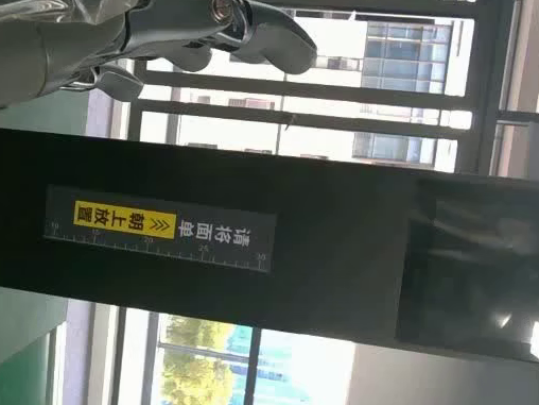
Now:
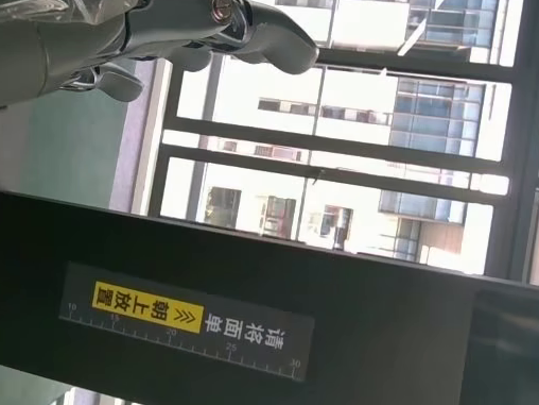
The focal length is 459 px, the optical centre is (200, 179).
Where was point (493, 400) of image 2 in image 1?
[432, 273]
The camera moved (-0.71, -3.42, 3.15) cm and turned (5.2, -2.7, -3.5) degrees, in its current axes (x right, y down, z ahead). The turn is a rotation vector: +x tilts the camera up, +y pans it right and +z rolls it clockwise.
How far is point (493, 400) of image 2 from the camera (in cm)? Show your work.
Match in image 1: (432, 273)
Lens distortion: small
Corrected for the turn = (432, 273) rotated by (-5.2, 2.7, 3.5) degrees = (458, 336)
Parallax in y = 336 − 400 = -64 px
Pixels from centre = 336 − 179 = 157 px
Depth = (focal length × move down − pixels from centre × move ahead) ÷ parallax = (459 × (-3.42) − 157 × 3.15) ÷ (-64) = (-1569.78 − 494.55) ÷ (-64) = -2064.33 ÷ (-64) = 32.3 cm
